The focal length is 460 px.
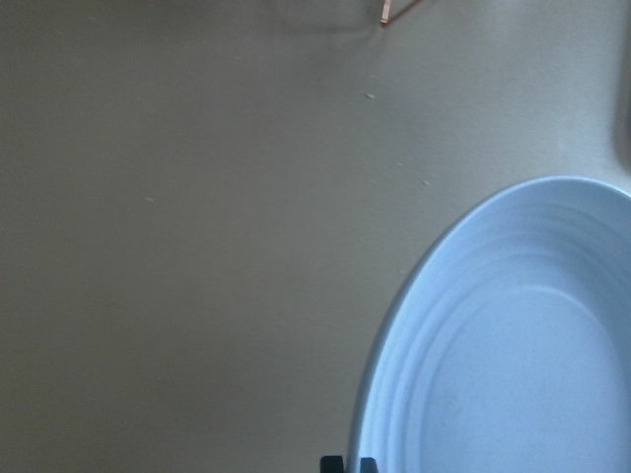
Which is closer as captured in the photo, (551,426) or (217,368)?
(551,426)

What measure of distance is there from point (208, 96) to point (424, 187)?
0.157 meters

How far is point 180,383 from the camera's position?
256 millimetres

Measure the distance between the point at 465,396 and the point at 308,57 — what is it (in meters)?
0.220

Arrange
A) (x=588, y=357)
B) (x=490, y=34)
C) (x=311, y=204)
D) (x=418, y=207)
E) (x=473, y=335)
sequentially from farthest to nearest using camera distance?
1. (x=490, y=34)
2. (x=418, y=207)
3. (x=311, y=204)
4. (x=588, y=357)
5. (x=473, y=335)

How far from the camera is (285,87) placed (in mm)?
289

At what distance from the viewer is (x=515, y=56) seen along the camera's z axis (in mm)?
370

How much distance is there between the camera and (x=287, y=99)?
289mm

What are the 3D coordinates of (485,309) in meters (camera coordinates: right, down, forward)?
(0.076, 0.032, 0.204)

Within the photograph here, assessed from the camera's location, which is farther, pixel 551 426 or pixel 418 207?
pixel 418 207

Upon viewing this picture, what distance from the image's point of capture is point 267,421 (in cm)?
27.1

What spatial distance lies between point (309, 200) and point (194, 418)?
5.68 inches

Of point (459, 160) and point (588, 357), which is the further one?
point (459, 160)

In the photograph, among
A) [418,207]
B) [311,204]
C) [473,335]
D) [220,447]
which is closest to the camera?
[473,335]

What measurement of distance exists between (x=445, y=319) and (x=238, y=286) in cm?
12.7

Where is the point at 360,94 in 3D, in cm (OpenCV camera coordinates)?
(3.0, -9.8, 30.9)

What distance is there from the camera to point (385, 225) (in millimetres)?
310

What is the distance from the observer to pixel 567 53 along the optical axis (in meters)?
0.396

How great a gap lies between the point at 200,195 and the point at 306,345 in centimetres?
11.1

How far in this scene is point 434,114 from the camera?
33.2 centimetres

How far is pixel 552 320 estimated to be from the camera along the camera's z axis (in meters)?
0.219

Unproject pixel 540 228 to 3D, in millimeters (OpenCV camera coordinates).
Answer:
(101, -5, 206)

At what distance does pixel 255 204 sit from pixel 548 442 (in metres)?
0.197
